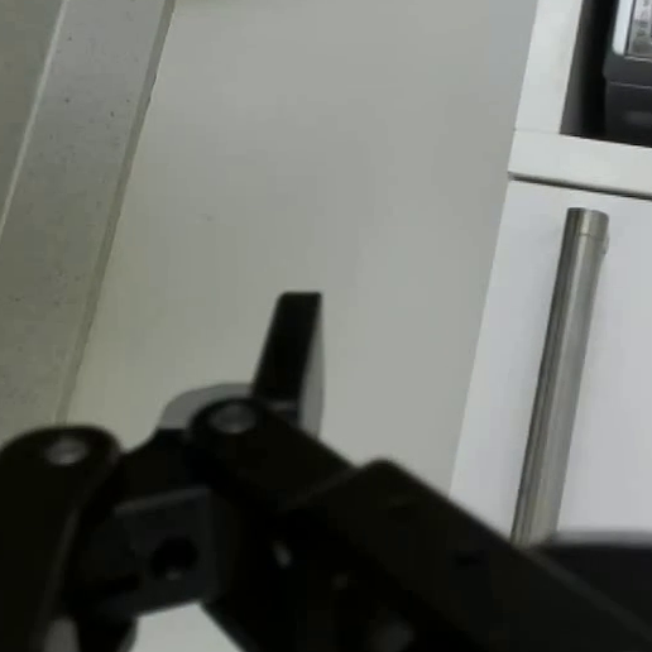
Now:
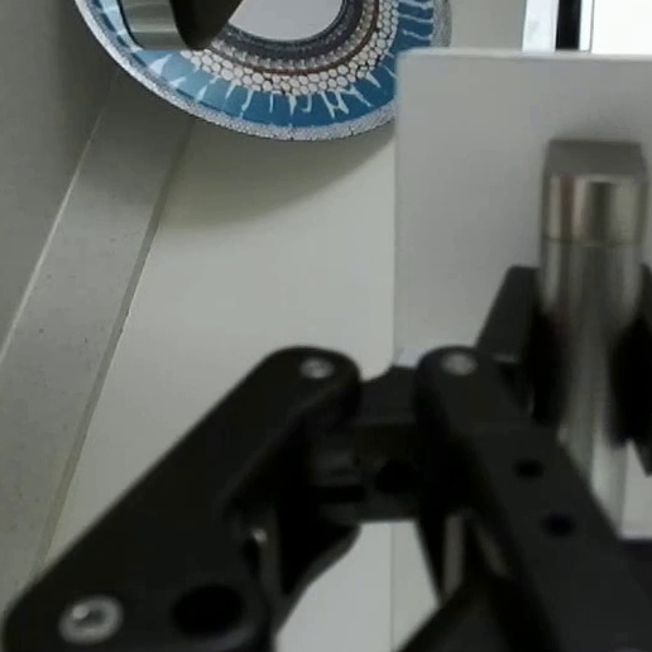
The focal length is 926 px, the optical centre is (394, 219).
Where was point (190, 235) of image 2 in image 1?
out of view
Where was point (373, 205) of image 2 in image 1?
out of view
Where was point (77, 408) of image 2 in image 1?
[108, 186]
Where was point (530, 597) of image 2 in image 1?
on the gripper
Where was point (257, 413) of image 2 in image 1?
on the gripper
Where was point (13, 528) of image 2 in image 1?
[56, 303]
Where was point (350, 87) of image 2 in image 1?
out of view
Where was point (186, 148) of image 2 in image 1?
out of view
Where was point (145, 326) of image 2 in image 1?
[173, 99]
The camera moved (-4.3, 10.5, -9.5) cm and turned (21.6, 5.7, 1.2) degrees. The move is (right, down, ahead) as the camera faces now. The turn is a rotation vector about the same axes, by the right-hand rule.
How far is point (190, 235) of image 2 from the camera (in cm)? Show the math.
Same point in image 1: out of view, so can't triangulate
Depth ≈ 93.5 cm
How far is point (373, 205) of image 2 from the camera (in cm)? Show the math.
Same point in image 1: out of view, so can't triangulate
Depth ≈ 92.9 cm
